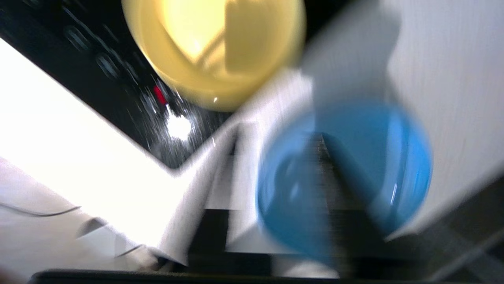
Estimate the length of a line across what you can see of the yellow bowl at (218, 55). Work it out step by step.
Actual size ≈ 13.9 cm
Opposite edges: (144, 55), (299, 55)
Apparent size = 299 - 144 = 155 px
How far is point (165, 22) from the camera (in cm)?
19.0
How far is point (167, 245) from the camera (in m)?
0.307
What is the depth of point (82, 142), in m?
0.251
